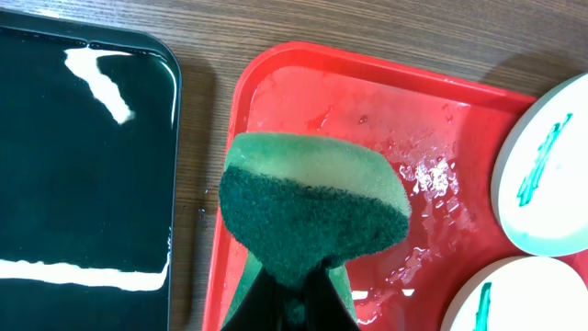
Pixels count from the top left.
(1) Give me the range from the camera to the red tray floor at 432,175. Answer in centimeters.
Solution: 26.8
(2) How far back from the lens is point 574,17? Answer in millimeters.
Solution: 266
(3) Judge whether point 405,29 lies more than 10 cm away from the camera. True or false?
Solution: true
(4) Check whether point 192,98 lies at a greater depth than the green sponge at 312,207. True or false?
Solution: true
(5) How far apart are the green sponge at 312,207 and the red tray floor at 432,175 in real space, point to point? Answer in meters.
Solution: 0.229
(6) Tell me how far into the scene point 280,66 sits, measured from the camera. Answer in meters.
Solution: 0.219
